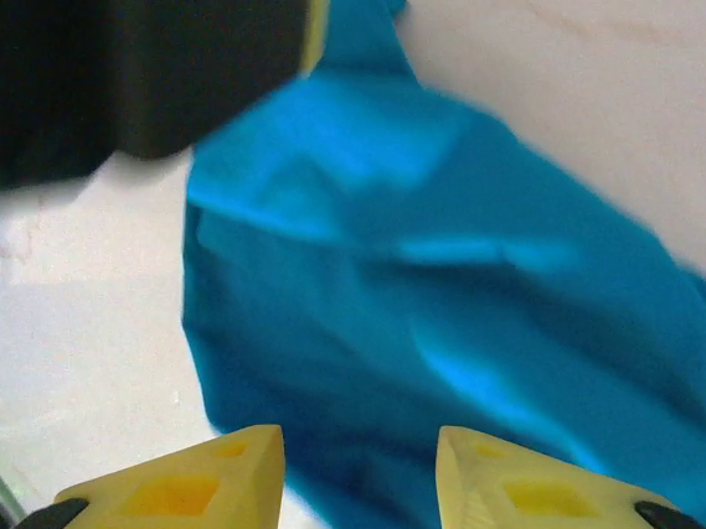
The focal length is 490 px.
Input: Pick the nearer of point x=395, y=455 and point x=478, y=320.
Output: point x=478, y=320
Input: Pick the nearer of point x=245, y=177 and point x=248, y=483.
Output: point x=248, y=483
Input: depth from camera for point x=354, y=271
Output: 18.4 cm
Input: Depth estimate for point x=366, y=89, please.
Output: 16.1 cm
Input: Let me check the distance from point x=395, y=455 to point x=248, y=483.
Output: 14.3 cm
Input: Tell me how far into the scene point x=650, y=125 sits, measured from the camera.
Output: 16.8 cm
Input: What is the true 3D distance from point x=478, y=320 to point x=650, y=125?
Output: 9.0 cm
